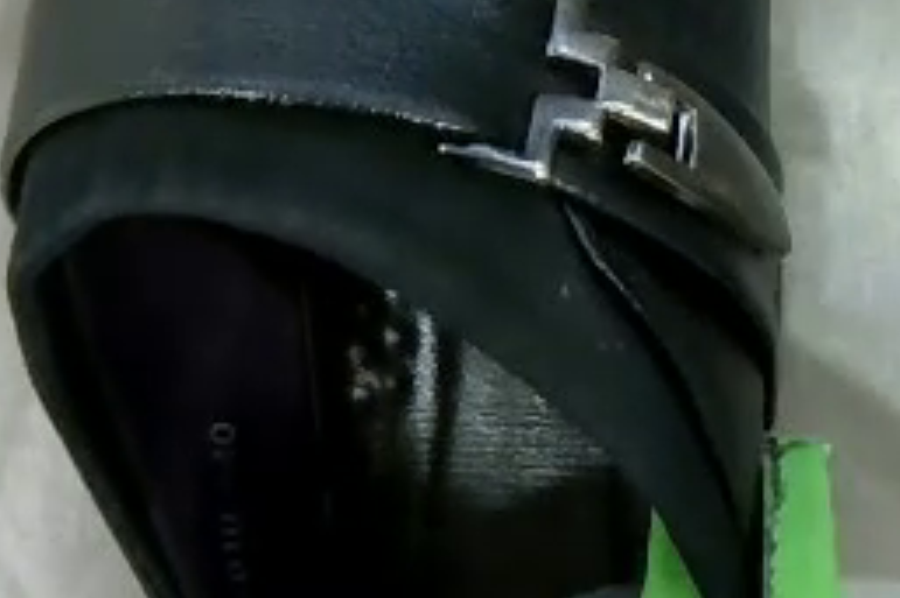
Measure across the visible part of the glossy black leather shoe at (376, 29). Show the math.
Actual span ≈ 8.0 cm
Opposite edges: (37, 9), (764, 52)
Span in pixels = √((764 - 37)² + (52 - 9)²) = 728 px
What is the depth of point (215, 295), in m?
0.138
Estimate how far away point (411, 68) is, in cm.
11.7
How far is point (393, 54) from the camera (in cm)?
11.7
